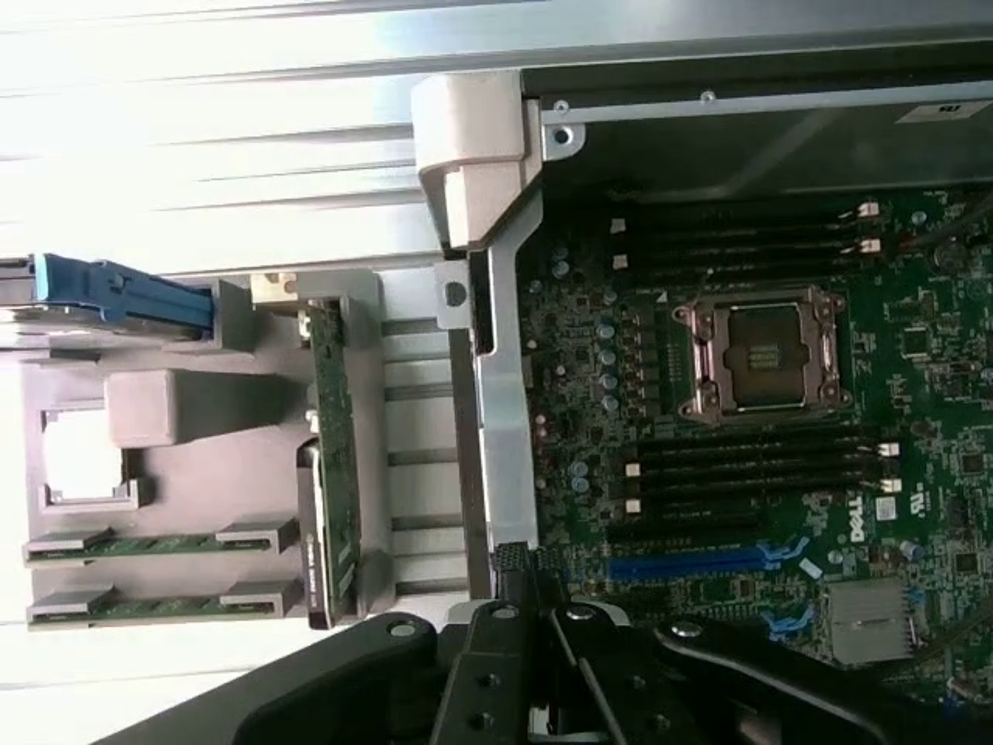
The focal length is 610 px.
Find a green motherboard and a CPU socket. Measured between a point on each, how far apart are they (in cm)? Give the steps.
Green motherboard: at (761, 376), depth ≈ 35.3 cm
CPU socket: at (764, 345), depth ≈ 35.3 cm
Difference across the image ≈ 1.8 cm
Depth difference = 35.3 − 35.3 = 0.0 cm
Total distance = √(difference across the image² + depth difference²) = √(1.8² + 0.0²) = 1.8 cm
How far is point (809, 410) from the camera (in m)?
0.354
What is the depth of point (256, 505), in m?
0.362
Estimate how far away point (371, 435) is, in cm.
36.7
